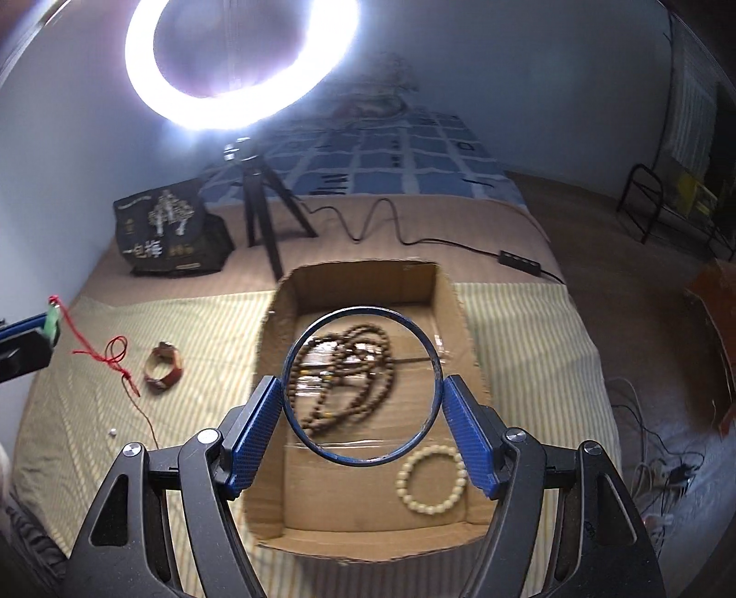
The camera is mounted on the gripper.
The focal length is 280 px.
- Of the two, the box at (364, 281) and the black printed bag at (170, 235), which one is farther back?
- The black printed bag, by depth.
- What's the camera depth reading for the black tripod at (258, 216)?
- 33.5 centimetres from the camera.
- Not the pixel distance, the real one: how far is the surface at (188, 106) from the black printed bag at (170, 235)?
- They're about 21.5 centimetres apart.
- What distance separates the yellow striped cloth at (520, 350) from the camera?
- About 27.4 centimetres from the camera.
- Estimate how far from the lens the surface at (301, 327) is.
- Roughly 30.8 centimetres.
